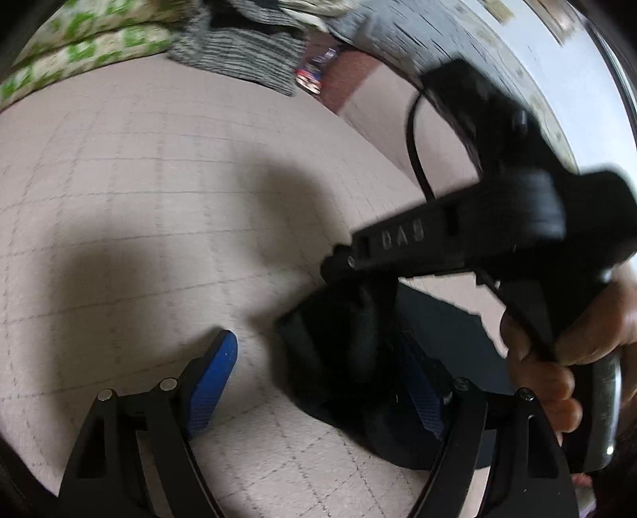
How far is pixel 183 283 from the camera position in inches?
4.72

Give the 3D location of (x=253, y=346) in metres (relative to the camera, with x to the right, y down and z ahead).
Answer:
(-0.035, 0.043, 0.127)

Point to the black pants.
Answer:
(438, 339)

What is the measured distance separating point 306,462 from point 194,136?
0.261 m

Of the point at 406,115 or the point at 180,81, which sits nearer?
the point at 180,81

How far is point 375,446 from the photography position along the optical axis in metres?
0.127

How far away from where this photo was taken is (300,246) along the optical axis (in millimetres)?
189

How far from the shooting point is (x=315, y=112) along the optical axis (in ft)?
1.245

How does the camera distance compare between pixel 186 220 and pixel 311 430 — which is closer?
pixel 311 430

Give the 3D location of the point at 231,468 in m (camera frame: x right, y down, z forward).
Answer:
(-0.041, 0.096, 0.083)

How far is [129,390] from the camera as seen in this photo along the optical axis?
7.6cm

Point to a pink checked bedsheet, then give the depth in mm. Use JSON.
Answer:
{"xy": [159, 199], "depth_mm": 133}

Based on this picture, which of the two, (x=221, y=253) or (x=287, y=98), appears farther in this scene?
(x=287, y=98)

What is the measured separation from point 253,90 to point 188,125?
0.182 m

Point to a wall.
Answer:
(557,59)

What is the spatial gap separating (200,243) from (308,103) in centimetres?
39.2

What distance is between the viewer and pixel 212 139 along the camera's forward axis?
0.192 meters

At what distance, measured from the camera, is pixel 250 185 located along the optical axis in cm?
19.0

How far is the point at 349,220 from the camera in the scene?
0.249 m
